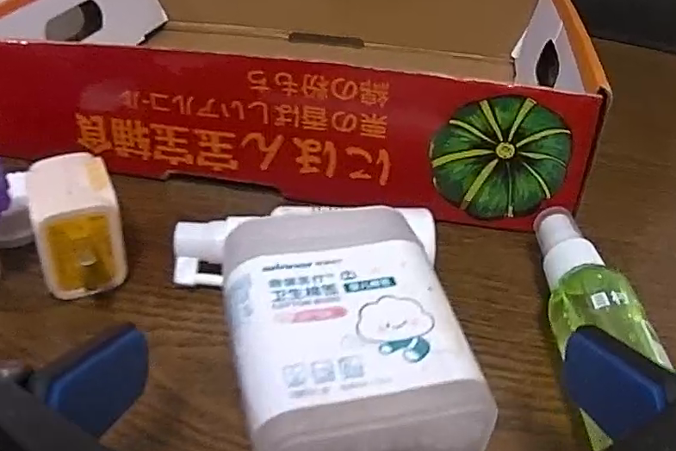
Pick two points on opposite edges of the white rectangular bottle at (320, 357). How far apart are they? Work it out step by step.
Real span ≈ 6.2 cm
Opposite edges: (238, 373), (461, 331)
Span in pixels = √((461 − 238)² + (373 − 331)²) = 227 px
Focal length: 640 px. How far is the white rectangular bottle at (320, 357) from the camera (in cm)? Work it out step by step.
Distance = focal length × real span ÷ span in pixels = 640 × 6.2 ÷ 227 = 17.5 cm
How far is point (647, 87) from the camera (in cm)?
47.3
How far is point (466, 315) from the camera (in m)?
0.240
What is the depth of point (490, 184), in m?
0.278
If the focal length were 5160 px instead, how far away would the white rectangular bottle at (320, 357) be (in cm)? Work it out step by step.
Distance = focal length × real span ÷ span in pixels = 5160 × 6.2 ÷ 227 = 140.9 cm
